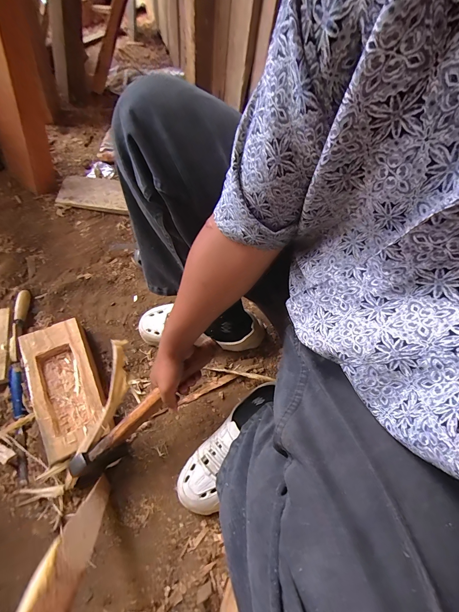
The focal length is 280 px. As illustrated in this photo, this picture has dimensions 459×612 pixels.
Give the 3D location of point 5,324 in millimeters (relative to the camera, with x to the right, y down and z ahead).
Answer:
(-523, 44, 651)

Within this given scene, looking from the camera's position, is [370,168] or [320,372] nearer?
[370,168]

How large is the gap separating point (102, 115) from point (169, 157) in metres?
0.946

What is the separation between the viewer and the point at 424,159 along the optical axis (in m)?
0.184

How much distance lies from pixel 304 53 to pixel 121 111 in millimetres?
254

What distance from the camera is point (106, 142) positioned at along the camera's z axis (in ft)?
3.105

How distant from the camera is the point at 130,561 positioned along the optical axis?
497mm

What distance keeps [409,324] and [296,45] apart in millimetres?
210

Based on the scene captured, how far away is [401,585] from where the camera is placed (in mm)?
167

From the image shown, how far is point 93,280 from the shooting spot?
758mm

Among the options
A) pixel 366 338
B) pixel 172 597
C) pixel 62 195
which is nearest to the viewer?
pixel 366 338

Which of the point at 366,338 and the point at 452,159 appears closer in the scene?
the point at 452,159

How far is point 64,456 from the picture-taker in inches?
20.57

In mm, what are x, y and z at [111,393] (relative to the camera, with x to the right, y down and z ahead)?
(-205, 153, 487)

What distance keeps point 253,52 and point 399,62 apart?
511 mm

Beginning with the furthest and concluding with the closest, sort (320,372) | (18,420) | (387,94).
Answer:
1. (18,420)
2. (320,372)
3. (387,94)

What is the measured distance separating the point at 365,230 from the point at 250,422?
1.170ft

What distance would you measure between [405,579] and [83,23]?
204.5cm

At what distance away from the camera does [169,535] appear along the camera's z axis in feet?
1.683

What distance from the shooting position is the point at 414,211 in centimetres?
20.7

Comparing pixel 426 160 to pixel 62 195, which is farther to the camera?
pixel 62 195

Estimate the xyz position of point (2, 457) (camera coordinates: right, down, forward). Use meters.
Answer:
(-0.441, 0.295, 0.537)

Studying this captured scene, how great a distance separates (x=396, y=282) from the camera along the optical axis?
233 mm
